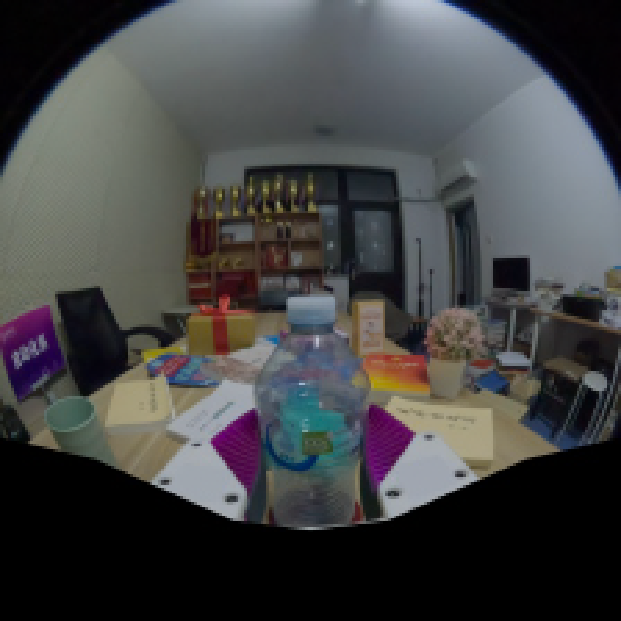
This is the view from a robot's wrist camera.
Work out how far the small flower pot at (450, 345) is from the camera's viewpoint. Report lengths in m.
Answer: That's 0.368 m.
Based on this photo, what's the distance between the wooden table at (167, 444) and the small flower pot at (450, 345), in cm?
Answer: roughly 47.6 cm
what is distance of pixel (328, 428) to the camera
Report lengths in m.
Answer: That's 0.096 m.
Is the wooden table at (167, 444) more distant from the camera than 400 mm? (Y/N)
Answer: N
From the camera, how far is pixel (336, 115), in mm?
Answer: Around 2331 mm.
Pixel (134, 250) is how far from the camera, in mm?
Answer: It's about 1811 mm away.
